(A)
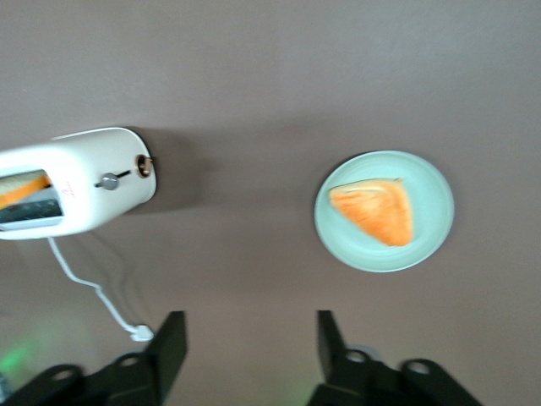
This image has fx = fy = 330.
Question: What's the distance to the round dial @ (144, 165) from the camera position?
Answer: Approximately 528 millimetres

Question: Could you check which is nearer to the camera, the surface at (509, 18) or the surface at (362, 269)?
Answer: The surface at (509, 18)

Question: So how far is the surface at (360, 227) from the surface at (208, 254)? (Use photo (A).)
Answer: Approximately 282 millimetres

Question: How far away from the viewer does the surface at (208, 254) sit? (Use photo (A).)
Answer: Approximately 606 millimetres

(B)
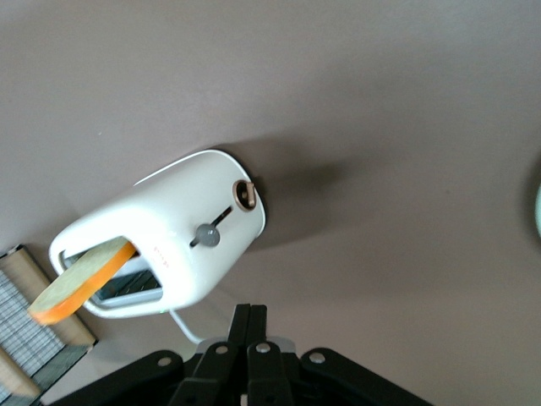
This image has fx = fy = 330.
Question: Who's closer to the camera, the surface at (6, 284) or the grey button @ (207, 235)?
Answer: The grey button @ (207, 235)

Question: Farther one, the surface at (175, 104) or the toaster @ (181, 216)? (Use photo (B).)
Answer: The surface at (175, 104)

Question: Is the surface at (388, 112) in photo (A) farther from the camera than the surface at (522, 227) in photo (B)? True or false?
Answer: True

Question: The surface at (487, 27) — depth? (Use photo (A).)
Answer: Approximately 407 millimetres

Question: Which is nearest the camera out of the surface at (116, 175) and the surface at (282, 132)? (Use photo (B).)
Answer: The surface at (282, 132)

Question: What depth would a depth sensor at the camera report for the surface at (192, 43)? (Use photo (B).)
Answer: Approximately 365 millimetres

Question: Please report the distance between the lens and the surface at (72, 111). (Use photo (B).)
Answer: Approximately 485 millimetres

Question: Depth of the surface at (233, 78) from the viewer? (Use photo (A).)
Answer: Approximately 489 millimetres

